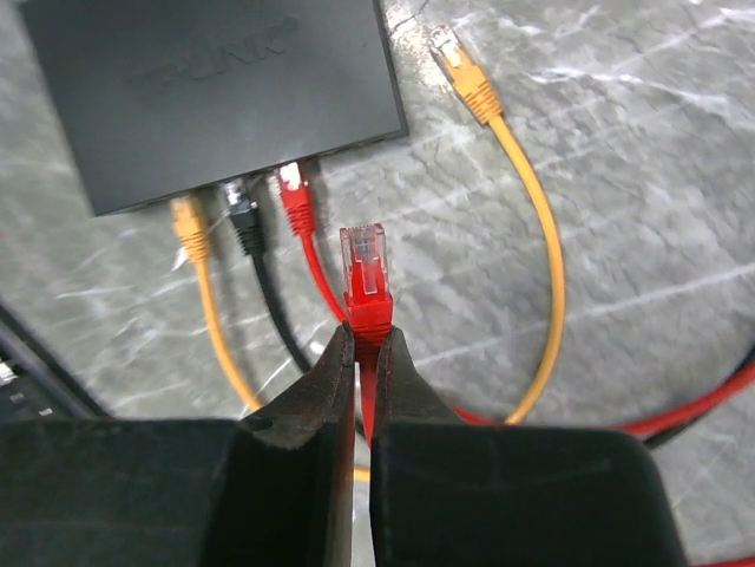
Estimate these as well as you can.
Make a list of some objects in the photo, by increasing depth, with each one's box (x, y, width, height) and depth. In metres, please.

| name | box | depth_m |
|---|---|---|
| yellow ethernet cable | [431, 26, 135, 398] | 0.198 |
| black ethernet cable | [221, 178, 144, 259] | 0.223 |
| black ethernet cable | [643, 345, 112, 105] | 0.226 |
| yellow ethernet cable | [170, 195, 93, 216] | 0.227 |

